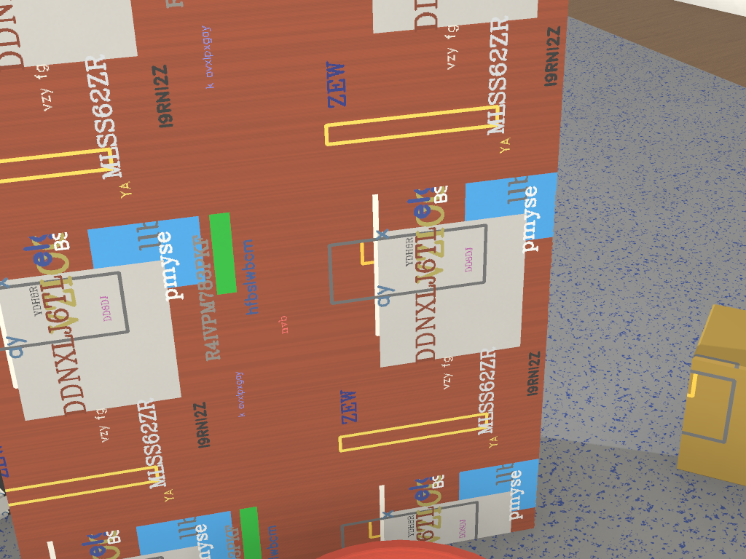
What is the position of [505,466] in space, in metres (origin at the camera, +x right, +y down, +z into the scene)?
(0.041, 0.058, 0.365)

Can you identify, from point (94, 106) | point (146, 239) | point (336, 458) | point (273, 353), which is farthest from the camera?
point (336, 458)

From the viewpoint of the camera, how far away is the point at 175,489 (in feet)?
1.117

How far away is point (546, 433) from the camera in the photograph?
425mm

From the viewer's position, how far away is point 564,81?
0.726 meters

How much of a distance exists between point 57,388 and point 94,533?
0.173ft

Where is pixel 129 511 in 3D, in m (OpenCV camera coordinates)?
(-0.071, 0.067, 0.341)

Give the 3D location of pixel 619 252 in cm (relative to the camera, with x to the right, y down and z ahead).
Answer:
(11.3, -1.3, 54.0)

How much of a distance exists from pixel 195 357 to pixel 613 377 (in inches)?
7.72

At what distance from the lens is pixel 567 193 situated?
1.945 ft

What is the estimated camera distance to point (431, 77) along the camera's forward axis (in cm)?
29.5

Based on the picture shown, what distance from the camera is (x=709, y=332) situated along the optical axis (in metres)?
0.394

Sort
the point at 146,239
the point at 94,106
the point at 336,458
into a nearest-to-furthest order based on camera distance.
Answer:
the point at 94,106 → the point at 146,239 → the point at 336,458

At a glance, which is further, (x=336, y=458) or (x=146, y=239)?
(x=336, y=458)

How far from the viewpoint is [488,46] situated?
0.294 m

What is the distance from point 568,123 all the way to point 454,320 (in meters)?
0.362

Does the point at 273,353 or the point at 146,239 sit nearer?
the point at 146,239

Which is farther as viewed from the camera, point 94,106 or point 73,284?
point 73,284

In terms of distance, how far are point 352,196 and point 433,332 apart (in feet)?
0.168

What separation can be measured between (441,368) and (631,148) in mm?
335

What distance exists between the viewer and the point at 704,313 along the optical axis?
19.41 inches

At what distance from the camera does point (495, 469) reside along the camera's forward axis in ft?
1.198
